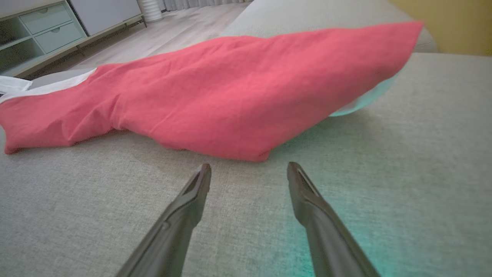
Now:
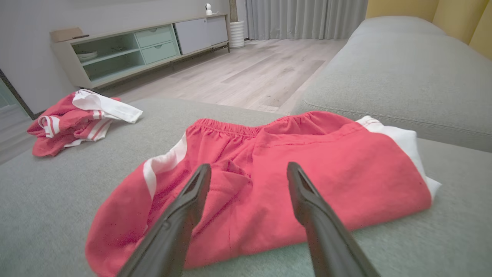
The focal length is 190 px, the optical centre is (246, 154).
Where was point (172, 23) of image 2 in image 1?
[65, 0]
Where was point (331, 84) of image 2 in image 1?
[237, 28]
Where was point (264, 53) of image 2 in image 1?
[186, 23]
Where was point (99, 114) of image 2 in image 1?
out of view
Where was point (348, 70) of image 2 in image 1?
[253, 15]
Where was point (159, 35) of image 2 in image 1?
[53, 16]
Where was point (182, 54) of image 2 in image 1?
[89, 36]
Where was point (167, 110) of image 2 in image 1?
[63, 76]
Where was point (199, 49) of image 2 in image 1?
[109, 27]
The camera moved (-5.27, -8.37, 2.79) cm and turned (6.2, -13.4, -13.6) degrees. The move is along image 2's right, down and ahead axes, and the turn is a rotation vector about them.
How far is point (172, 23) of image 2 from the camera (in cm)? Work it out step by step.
Match in image 1: (65, 0)
Lens distortion: too large to triangulate
Estimated depth ≈ 193.2 cm
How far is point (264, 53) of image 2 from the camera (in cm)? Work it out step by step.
Match in image 1: (186, 23)
Lens distortion: small
Corrected for the turn = (186, 23) rotated by (-6.2, 13.4, 13.6) degrees = (261, 50)
Disparity in x = 261 - 264 = -3 px, too small to triangulate
Estimated depth ≈ 257.4 cm
